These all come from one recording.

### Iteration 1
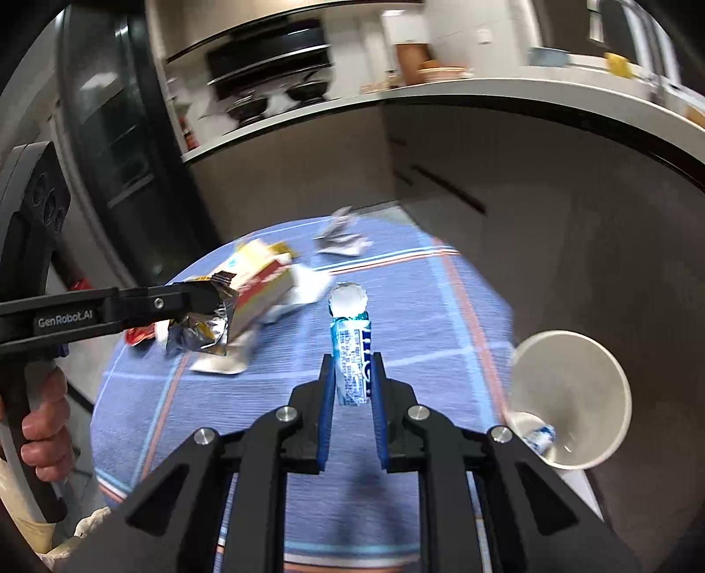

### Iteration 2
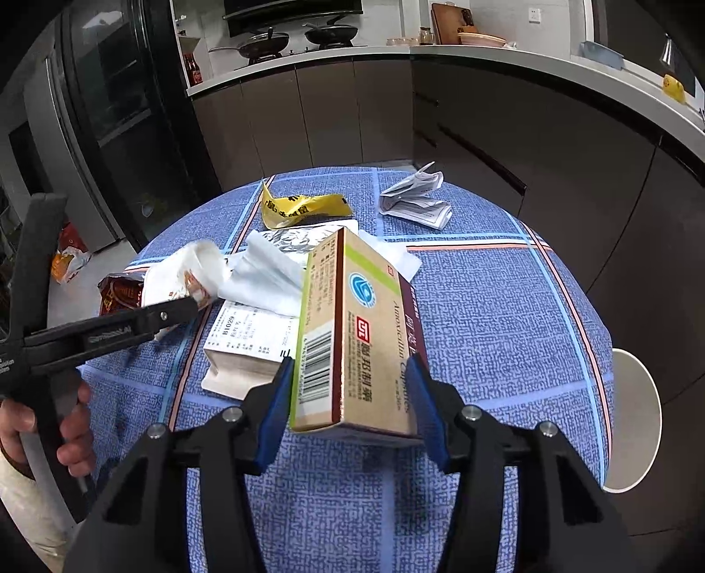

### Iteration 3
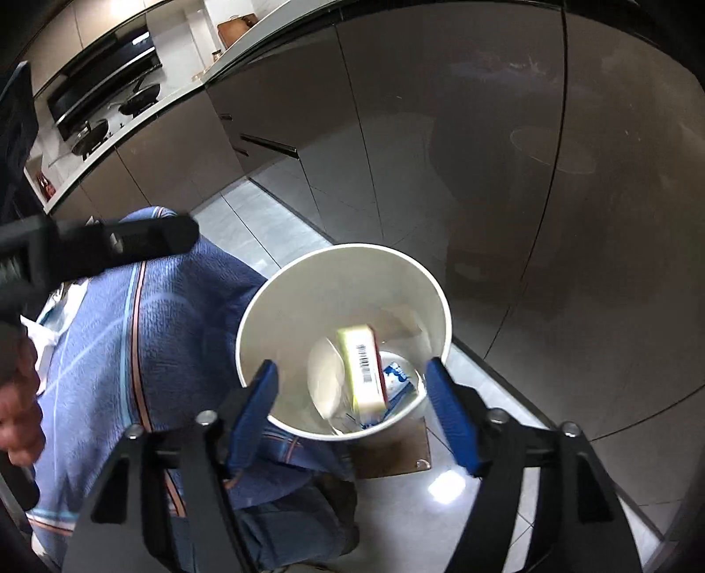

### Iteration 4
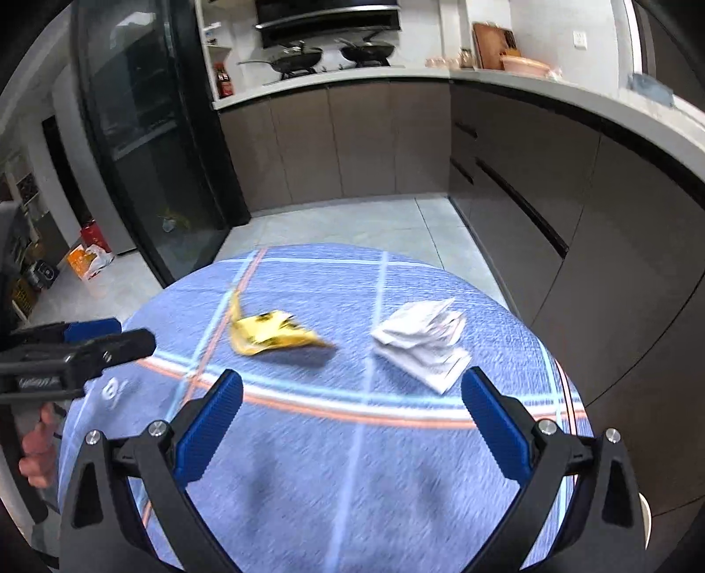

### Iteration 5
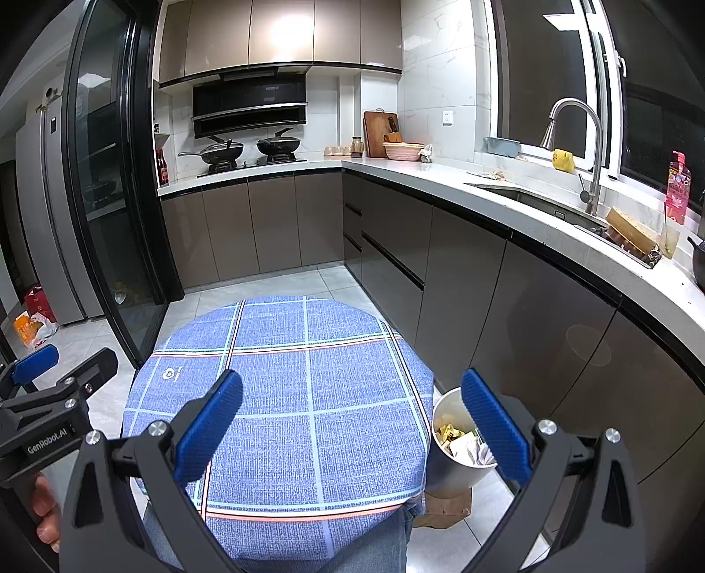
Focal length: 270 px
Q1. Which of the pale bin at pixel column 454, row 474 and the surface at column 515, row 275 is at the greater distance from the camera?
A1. The surface at column 515, row 275

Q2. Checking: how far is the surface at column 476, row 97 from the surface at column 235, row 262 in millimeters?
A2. 1853mm

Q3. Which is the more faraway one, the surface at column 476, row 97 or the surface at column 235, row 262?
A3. The surface at column 235, row 262

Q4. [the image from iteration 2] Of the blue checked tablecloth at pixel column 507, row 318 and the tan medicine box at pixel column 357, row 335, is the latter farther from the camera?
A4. No

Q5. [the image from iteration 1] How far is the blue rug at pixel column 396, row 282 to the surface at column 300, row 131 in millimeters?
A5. 1481mm

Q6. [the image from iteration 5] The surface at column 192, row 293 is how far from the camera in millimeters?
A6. 1735mm

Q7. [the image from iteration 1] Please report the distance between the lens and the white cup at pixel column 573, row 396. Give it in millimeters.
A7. 318mm

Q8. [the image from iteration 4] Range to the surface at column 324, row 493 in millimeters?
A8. 144mm

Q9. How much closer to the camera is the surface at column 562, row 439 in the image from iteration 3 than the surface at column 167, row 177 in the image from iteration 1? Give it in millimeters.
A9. 1209mm

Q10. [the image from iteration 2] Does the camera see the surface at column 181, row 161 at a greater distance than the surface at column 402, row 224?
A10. Yes

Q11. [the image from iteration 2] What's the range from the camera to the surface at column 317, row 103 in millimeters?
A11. 1223mm

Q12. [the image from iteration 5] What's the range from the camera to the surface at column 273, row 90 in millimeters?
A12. 1589mm

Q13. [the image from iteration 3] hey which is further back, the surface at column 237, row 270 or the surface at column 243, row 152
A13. The surface at column 243, row 152

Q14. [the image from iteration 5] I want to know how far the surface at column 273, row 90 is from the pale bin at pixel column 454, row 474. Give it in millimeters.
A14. 2389mm

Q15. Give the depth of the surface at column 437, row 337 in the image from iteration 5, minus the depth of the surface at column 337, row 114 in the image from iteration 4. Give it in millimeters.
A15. -161mm

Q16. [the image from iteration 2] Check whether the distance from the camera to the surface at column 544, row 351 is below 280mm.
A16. Yes

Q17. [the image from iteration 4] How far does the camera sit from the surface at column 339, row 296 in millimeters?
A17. 267mm

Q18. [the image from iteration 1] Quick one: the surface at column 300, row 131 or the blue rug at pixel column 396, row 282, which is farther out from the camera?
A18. The surface at column 300, row 131

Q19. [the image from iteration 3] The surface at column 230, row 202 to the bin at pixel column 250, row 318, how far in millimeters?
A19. 1481mm

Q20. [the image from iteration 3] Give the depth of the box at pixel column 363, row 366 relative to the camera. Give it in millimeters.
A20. 241mm

